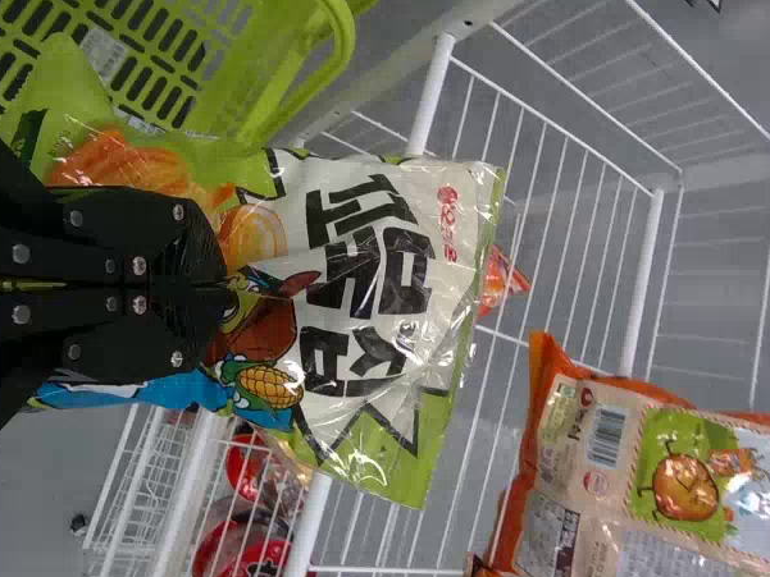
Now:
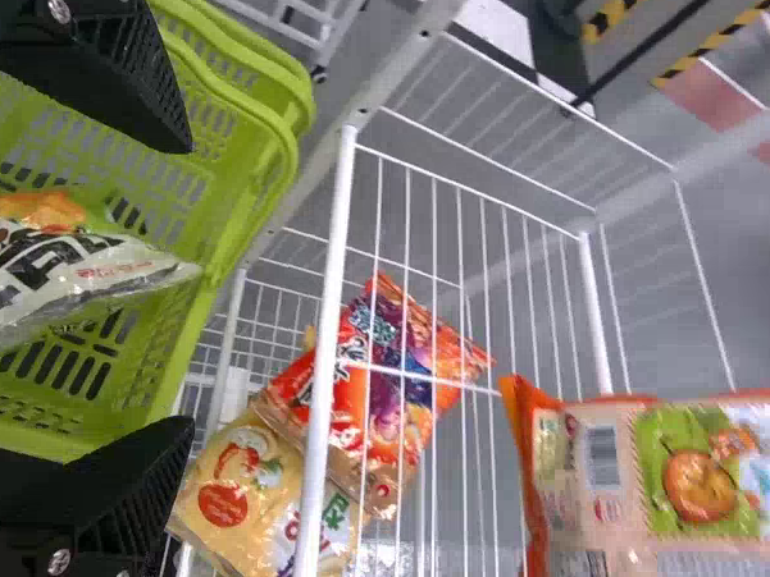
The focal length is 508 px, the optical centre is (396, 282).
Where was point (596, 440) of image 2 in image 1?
[605, 420]
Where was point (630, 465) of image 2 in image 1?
[630, 452]
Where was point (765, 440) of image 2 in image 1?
[762, 469]
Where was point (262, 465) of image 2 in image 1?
hidden
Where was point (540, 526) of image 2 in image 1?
[529, 470]
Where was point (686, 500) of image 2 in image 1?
[668, 496]
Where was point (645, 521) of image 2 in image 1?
[625, 501]
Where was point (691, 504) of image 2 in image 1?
[671, 501]
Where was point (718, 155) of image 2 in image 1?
out of view
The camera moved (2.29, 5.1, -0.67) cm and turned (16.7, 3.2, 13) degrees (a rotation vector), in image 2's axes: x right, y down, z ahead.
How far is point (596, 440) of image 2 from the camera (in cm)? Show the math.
Match in image 1: (605, 420)
Lens distortion: small
Corrected for the turn = (605, 420) rotated by (-16.7, -3.2, -13) degrees = (640, 535)
Parallax in y = 535 - 440 = 95 px
Pixels from centre = 535 - 282 = 253 px
Depth = (focal length · move down - pixels from centre · move ahead) / parallax = (508 · 5.1 - 253 · (-0.67)) / 95 = (2590.8 - (-169.51)) / 95 = 2760.31 / 95 = 29.1 cm
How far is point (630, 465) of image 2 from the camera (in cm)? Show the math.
Match in image 1: (630, 452)
Lens distortion: small
Corrected for the turn = (630, 452) rotated by (-16.7, -3.2, -13) degrees = (679, 566)
Parallax in y = 566 - 465 = 101 px
Pixels from centre = 566 - 282 = 284 px
Depth = (focal length · move down - pixels from centre · move ahead) / parallax = (508 · 5.1 - 284 · (-0.67)) / 101 = (2590.8 - (-190.28)) / 101 = 2781.08 / 101 = 27.5 cm
